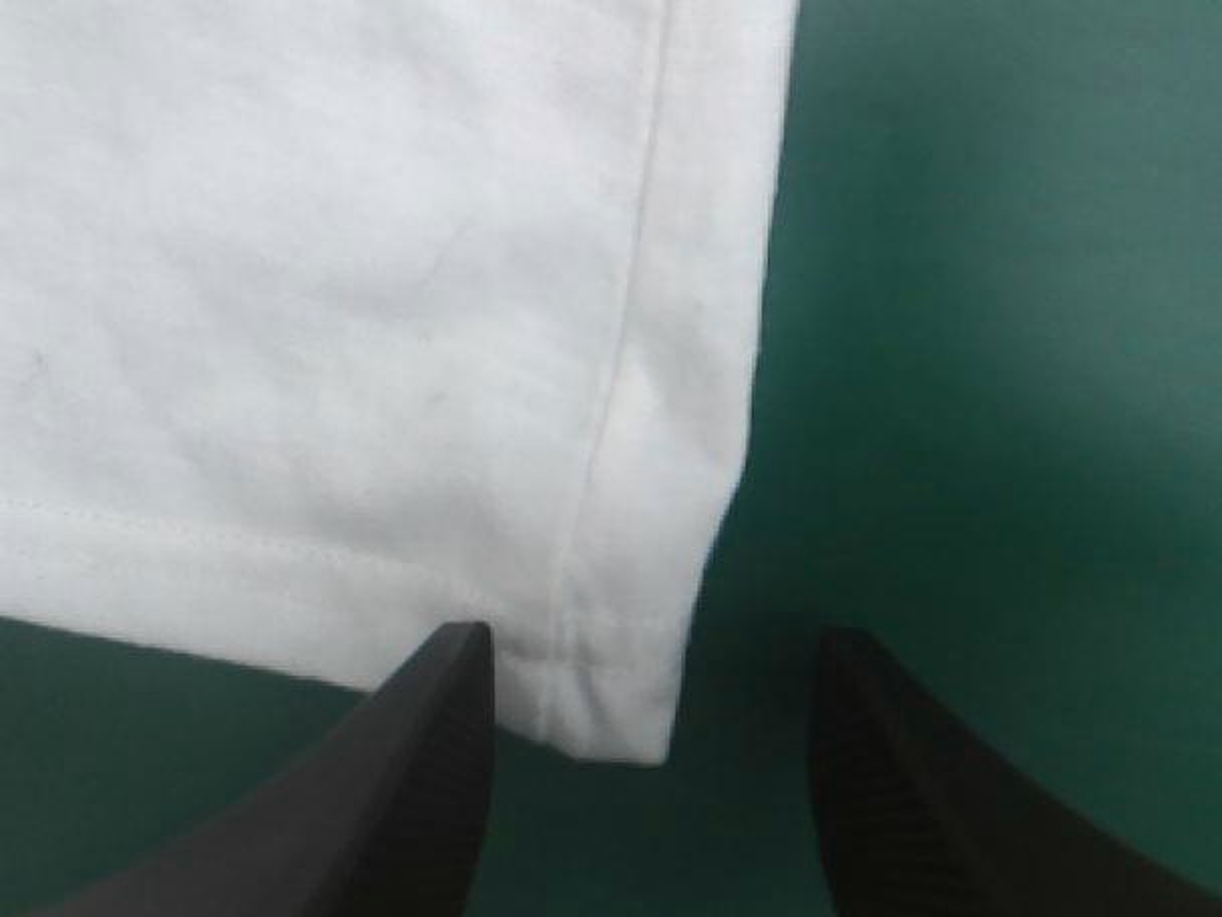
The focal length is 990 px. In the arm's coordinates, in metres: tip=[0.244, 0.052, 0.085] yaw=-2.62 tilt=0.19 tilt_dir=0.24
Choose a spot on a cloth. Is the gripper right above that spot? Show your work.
Cloth: at (382, 286)
Going straight down, the gripper lands at: (658, 678)
Offset right in the picture: about -0.036 m
Offset up in the picture: about 0.048 m
Picture right, in the arm's axes = (cos(yaw), sin(yaw)) = (cos(-2.62), sin(-2.62)) = (-0.867, -0.498)
Picture up, in the arm's axes = (-sin(yaw), cos(yaw)) = (0.498, -0.867)
Move = offset right * picture right + offset up * picture up = -0.036 * (-0.867, -0.498) + 0.048 * (0.498, -0.867) = (0.055, -0.024) m
Target = tip + move = (0.244, 0.052) + (0.055, -0.024) = (0.299, 0.028) m
Length of the move = sqrt(0.055^2 + (-0.024)^2) = 0.060 m
Lined up (within 0.02 m)? 0.060 >= 0.02, so no
